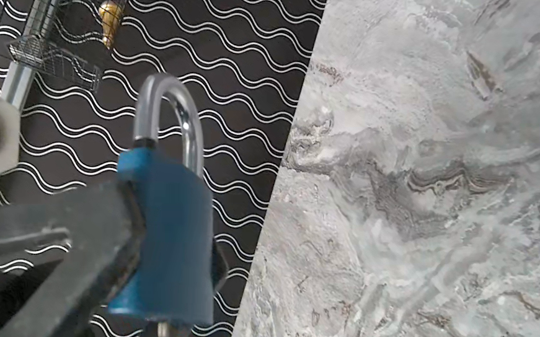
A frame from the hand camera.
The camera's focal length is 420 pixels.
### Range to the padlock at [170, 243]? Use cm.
9.4 centimeters

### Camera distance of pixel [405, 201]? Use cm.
39.2 centimeters

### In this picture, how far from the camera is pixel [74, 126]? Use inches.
21.7 inches

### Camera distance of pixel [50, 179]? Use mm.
534 millimeters

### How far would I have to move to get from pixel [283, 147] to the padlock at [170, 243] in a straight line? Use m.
0.613 meters

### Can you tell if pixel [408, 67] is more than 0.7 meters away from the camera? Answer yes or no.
no

